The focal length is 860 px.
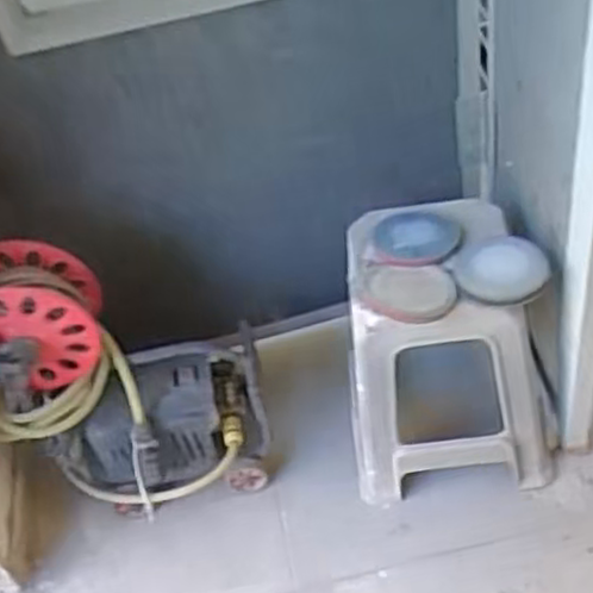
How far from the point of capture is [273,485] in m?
1.611

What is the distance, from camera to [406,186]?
164.2 cm

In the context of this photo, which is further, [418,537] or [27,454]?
[27,454]

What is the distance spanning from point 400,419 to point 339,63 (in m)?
0.607

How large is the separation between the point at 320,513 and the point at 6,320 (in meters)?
0.618

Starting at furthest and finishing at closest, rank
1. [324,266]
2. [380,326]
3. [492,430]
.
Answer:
[324,266] → [492,430] → [380,326]

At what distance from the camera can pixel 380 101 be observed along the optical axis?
1.574 meters

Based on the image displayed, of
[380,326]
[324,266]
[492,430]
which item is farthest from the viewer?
[324,266]

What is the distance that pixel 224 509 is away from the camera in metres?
1.606

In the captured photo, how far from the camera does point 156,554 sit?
5.175 feet

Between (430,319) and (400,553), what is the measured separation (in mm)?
464

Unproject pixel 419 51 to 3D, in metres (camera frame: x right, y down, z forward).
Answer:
(0.220, -0.421, 1.562)

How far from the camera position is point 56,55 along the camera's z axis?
4.599ft

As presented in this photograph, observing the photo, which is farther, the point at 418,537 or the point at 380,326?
the point at 418,537

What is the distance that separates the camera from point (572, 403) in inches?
58.29

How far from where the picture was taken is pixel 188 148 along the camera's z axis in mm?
1511

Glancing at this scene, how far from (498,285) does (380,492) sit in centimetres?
48.7

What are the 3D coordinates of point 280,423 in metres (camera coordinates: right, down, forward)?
(-0.030, 0.245, 1.662)

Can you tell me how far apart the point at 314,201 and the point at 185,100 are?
0.288m

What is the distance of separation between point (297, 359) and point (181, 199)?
37.2cm

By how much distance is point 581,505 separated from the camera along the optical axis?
149.0cm

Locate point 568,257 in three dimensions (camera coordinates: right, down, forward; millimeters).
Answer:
(423, -61, 1320)

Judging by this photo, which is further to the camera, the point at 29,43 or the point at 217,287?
the point at 217,287
